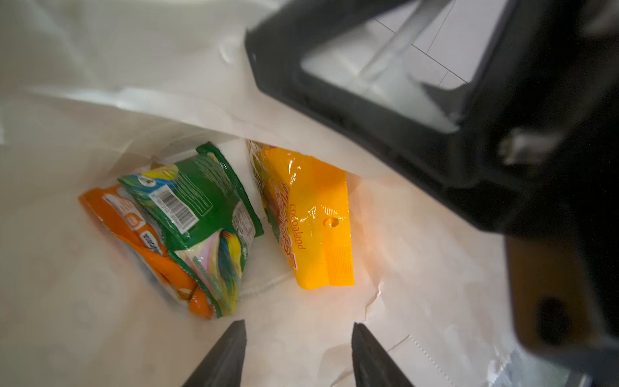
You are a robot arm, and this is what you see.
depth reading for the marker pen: Not visible.
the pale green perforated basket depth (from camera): No pale green perforated basket in view.
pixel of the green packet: (198, 205)
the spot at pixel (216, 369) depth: 61 mm.
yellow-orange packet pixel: (311, 216)
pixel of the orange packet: (129, 216)
